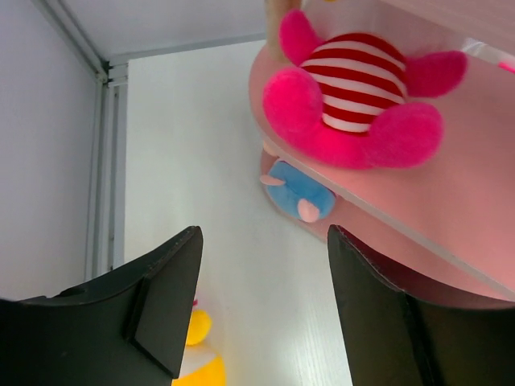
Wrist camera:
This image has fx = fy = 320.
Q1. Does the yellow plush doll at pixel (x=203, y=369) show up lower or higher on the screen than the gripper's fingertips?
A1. lower

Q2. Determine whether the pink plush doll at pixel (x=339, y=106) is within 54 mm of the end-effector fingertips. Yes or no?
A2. no

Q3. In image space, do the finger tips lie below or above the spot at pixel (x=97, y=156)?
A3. below

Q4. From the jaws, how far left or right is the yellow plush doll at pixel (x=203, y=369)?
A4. left 59 mm

